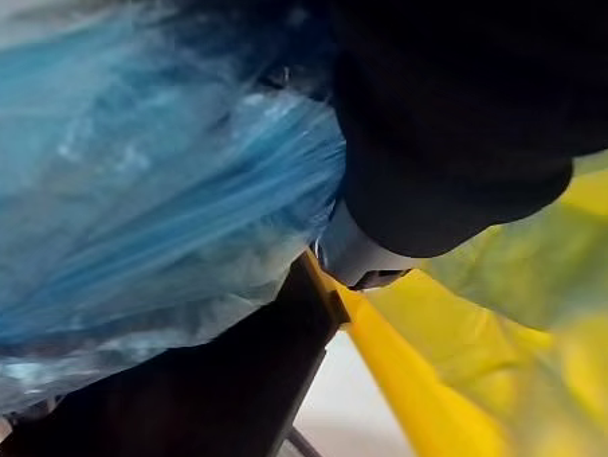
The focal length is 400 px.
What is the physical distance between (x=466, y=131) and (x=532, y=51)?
0.052 ft

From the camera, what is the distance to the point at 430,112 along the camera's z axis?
0.07 metres

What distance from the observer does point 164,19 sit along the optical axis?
0.07 metres

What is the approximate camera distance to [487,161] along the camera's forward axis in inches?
2.87

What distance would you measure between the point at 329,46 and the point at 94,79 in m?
0.04

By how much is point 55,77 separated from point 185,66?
0.075 feet

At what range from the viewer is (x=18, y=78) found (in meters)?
0.08

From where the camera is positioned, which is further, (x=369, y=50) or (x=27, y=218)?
(x=27, y=218)

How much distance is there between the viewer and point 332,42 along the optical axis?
3.09 inches

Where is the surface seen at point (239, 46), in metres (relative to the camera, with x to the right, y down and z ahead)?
(-0.012, -0.035, 0.079)

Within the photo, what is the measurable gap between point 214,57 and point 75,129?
3.2 cm

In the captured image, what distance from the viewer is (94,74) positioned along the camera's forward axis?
79 mm

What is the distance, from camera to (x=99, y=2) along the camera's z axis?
72mm

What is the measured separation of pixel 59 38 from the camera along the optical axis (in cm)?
7.5

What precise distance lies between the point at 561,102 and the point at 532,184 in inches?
0.89

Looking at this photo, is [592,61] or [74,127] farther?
[74,127]

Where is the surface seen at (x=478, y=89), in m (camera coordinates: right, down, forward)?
(0.027, -0.022, 0.060)

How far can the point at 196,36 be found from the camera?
0.251 ft

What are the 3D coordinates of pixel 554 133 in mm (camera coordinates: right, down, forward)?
(42, -16, 63)

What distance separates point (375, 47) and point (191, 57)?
36 mm

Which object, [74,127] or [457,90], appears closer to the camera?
[457,90]
